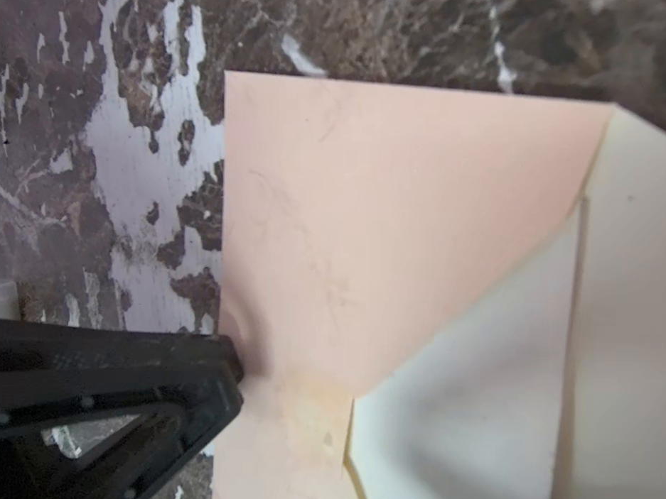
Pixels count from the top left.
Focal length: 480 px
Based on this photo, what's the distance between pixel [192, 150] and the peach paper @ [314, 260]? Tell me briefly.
The straight-line distance between pixel [192, 150] and the peach paper @ [314, 260] is 2.5 in.

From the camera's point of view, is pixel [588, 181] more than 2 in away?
Yes.

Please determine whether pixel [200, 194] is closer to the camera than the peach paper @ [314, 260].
No.

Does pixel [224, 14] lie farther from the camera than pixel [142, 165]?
No.

